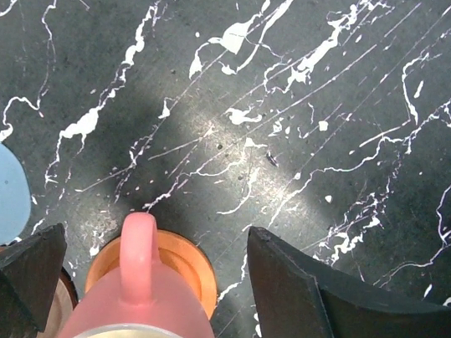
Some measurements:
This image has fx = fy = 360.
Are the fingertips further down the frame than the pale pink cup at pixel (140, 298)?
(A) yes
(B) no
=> B
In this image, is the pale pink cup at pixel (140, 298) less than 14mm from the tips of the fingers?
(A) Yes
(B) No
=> B
